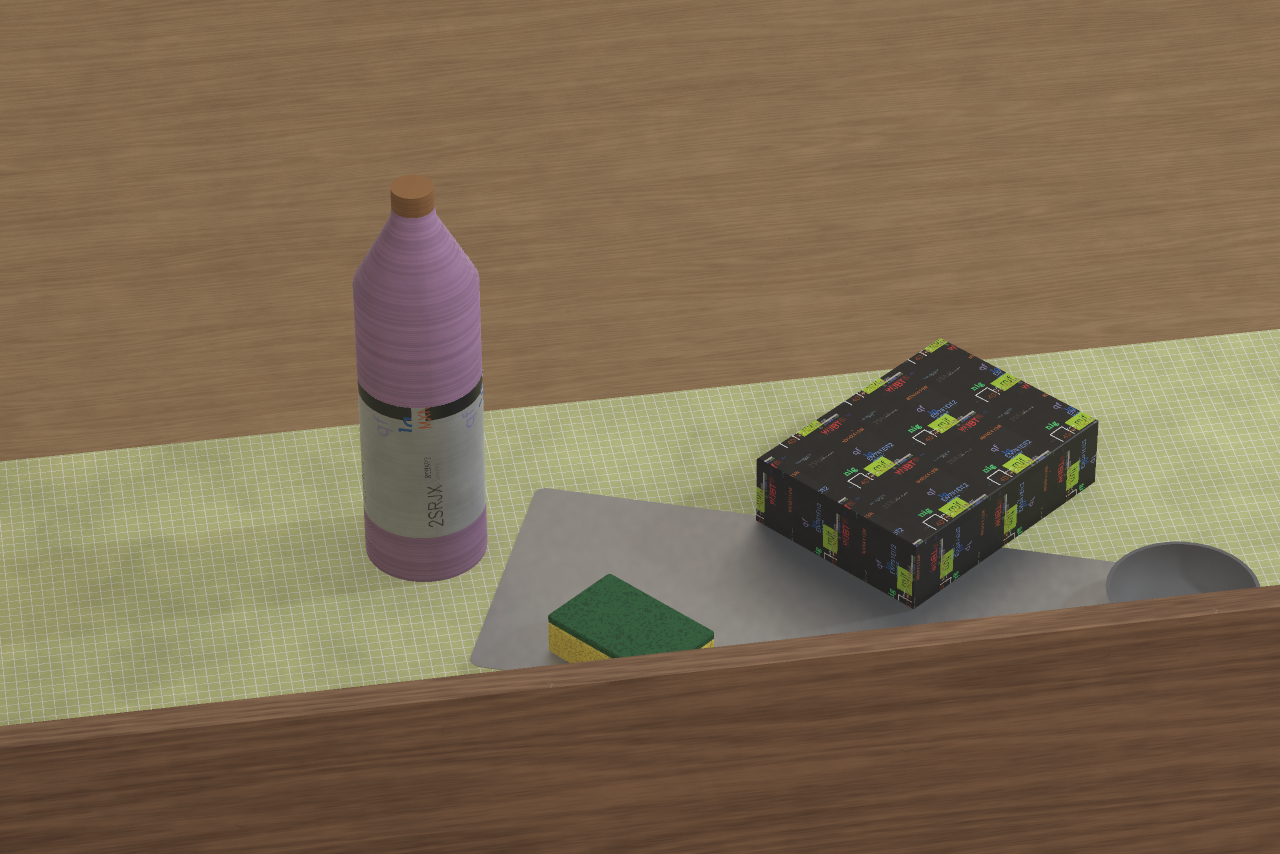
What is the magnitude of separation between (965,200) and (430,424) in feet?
6.604

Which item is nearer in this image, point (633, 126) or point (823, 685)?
point (823, 685)

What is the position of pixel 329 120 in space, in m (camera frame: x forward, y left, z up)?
(5.501, 0.347, 0.343)

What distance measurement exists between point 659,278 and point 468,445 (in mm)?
1802

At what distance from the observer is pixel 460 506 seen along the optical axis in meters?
3.487

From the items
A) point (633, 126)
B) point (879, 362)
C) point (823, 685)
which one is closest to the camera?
point (823, 685)

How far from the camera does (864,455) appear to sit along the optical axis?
139.24 inches

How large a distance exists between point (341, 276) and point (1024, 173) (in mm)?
766

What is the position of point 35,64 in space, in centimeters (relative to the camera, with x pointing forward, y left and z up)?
(559.8, 68.8, 41.3)

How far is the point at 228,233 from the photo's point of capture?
5324 millimetres

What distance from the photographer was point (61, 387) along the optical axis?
510.0cm

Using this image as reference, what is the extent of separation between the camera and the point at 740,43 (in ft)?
18.454

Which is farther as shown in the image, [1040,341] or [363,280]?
[1040,341]

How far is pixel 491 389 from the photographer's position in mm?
5093

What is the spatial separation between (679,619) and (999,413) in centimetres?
31.3

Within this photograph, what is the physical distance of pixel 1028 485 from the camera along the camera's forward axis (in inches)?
139.11

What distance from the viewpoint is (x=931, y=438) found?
11.655ft
